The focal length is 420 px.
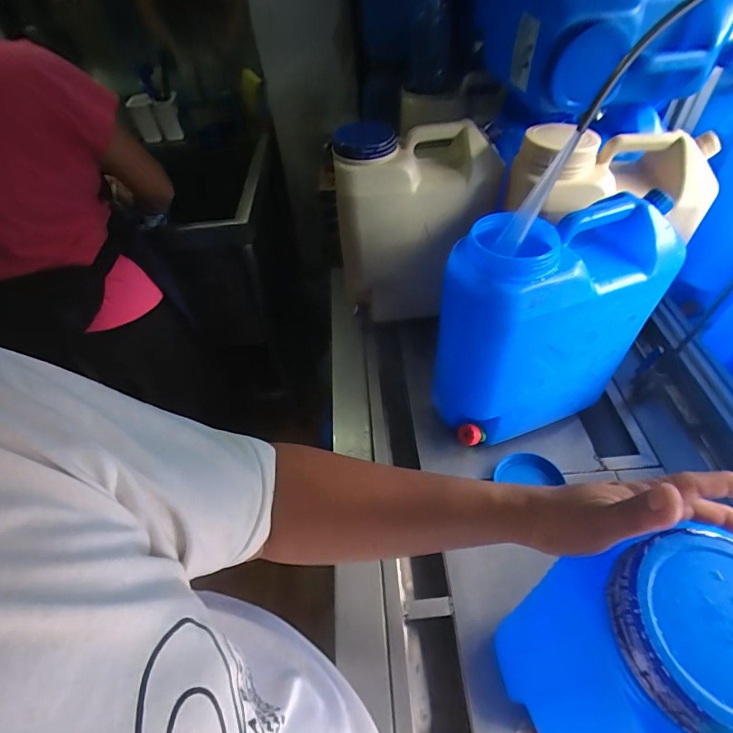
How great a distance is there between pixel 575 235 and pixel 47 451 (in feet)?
1.969

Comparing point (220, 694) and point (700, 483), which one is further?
point (700, 483)

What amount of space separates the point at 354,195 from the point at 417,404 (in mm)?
459

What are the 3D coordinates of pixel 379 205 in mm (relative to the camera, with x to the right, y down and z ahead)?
(25, -303, 798)

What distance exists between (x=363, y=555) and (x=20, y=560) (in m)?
0.244

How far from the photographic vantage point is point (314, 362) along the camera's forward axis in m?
1.426

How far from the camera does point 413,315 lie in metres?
1.015

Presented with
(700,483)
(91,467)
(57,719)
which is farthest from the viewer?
(700,483)

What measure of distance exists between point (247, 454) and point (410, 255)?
0.700m

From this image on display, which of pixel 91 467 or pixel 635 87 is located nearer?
pixel 91 467

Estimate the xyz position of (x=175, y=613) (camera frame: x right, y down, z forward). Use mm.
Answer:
(-93, 120, 205)

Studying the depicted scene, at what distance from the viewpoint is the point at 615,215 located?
0.561 m

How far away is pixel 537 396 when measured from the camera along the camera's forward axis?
0.679 meters

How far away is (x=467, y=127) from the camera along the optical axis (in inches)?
30.30

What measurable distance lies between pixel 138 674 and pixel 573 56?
860mm

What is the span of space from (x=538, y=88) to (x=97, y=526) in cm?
86.5

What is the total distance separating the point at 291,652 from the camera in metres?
0.339

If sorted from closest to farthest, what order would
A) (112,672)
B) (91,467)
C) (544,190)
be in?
1. (112,672)
2. (91,467)
3. (544,190)

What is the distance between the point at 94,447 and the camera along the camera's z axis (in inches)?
7.88

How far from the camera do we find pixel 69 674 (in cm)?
15.6

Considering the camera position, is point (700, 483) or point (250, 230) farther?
point (250, 230)

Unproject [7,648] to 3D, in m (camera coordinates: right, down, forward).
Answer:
(-0.122, 0.096, 0.144)

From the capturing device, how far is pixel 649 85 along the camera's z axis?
27.70 inches
